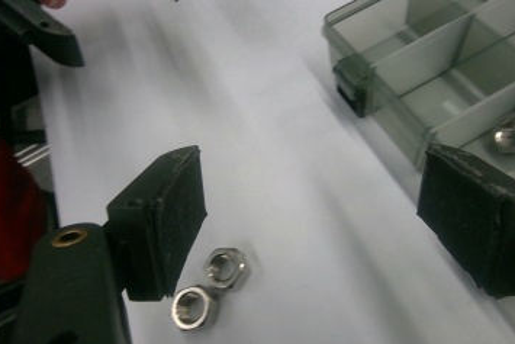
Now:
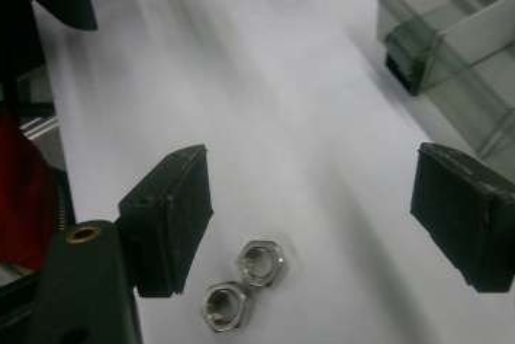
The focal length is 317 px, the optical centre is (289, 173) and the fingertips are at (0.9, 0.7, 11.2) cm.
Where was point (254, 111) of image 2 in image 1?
[225, 133]
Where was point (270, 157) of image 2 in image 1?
[238, 173]
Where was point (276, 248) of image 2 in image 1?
[238, 255]
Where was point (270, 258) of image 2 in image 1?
[233, 263]
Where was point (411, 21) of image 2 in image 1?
[351, 55]
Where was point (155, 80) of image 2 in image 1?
[139, 107]
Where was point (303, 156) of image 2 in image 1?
[267, 172]
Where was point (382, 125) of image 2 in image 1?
[335, 144]
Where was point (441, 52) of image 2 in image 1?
[376, 82]
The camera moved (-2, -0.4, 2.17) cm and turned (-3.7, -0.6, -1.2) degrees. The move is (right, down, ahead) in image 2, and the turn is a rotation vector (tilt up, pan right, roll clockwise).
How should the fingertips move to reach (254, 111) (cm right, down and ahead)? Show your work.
In image 1: (225, 133)
Lens distortion: small
Without the rotation = (225, 133) rotated by (3.7, 0.6, 1.2) degrees = (229, 111)
Disparity in x = 229 - 254 = -25 px
Pixels from centre = 229 - 289 = -60 px
Depth = (focal length * move right - pixels from centre * move ahead) / disparity = (317 * (-2) - (-60) * 2.17) / (-25) = (-634 - (-130.2)) / (-25) = -503.8 / (-25) = 20.2 cm
Right of the camera = (x - centre x) * depth / focal length = (254 - 289) * 20.2 / 317 = -2.2 cm
Down from the camera = (y - centre y) * depth / focal length = (111 - 173) * 20.2 / 317 = -4.0 cm
From the fingertips = (right, down, depth) - fingertips = (-2.2, -4.0, 20.2) - (0.9, 0.7, 11.2) = (-3.1, -4.7, 9.0) cm
Would the fingertips close on that exact spot? no
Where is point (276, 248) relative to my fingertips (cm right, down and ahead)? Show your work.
In image 1: (238, 255)
Lens distortion: small
Without the rotation = (238, 255) rotated by (3.7, 0.6, 1.2) degrees = (241, 232)
Disparity in x = 241 - 276 = -35 px
Pixels from centre = 241 - 289 = -48 px
Depth = (focal length * move right - pixels from centre * move ahead) / disparity = (317 * (-2) - (-48) * 2.17) / (-35) = (-634 - (-104.16)) / (-35) = -529.84 / (-35) = 15.1 cm
Right of the camera = (x - centre x) * depth / focal length = (276 - 289) * 15.1 / 317 = -0.6 cm
Down from the camera = (y - centre y) * depth / focal length = (248 - 173) * 15.1 / 317 = 3.6 cm
From the fingertips = (right, down, depth) - fingertips = (-0.6, 3.6, 15.1) - (0.9, 0.7, 11.2) = (-1.5, 2.9, 3.9) cm
Would the fingertips close on that exact spot? no
